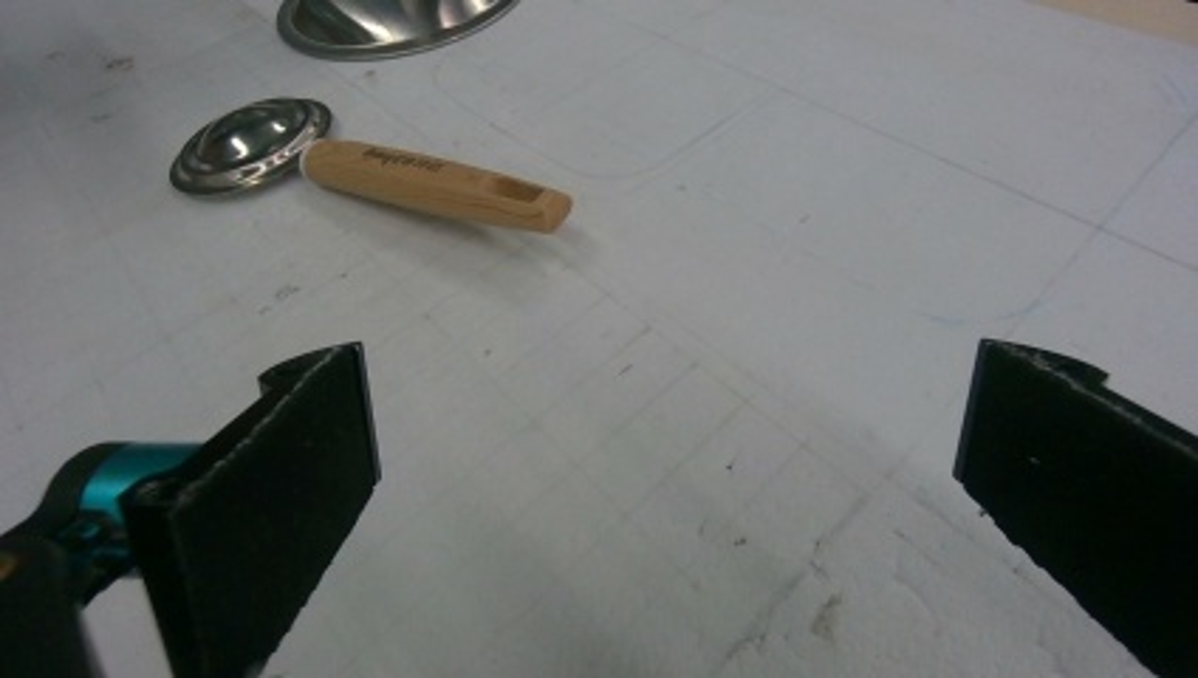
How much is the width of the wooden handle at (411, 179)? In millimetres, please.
20 mm
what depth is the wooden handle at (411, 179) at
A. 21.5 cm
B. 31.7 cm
A. 21.5 cm
